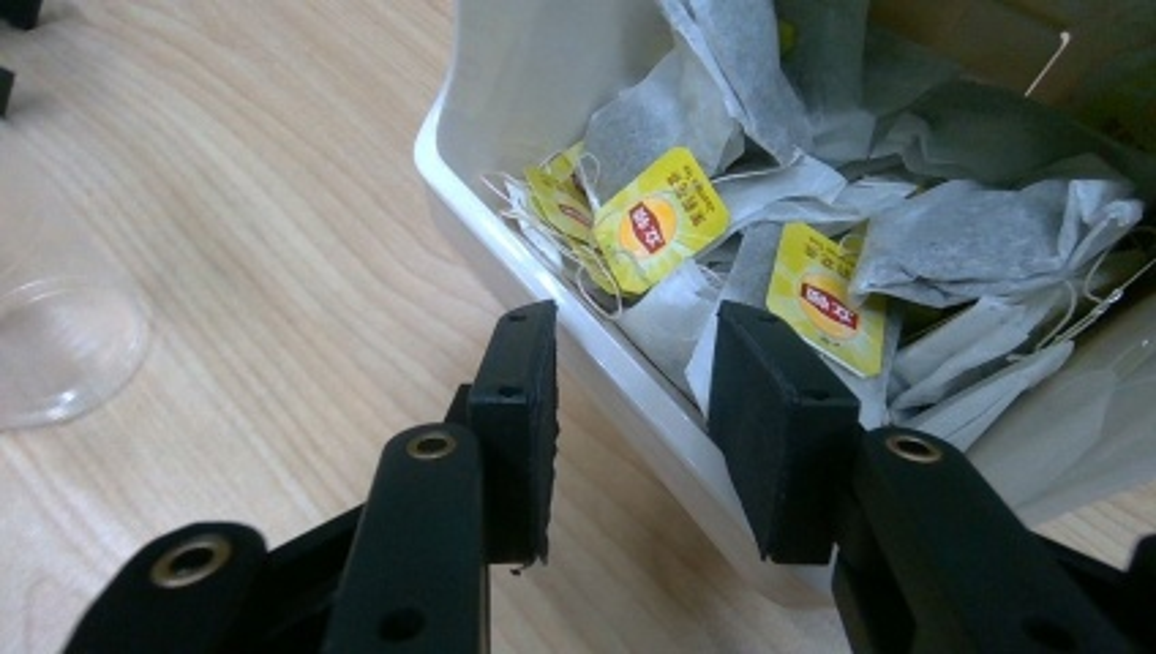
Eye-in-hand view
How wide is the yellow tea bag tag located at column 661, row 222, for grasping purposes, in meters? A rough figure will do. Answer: 0.03 m.
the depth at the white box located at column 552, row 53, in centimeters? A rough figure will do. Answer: 16 cm.
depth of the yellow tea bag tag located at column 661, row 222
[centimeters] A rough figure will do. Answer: 16 cm.
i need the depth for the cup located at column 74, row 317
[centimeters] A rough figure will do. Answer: 17 cm.
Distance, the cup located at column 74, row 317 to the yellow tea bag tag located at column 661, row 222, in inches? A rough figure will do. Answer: 7 in.
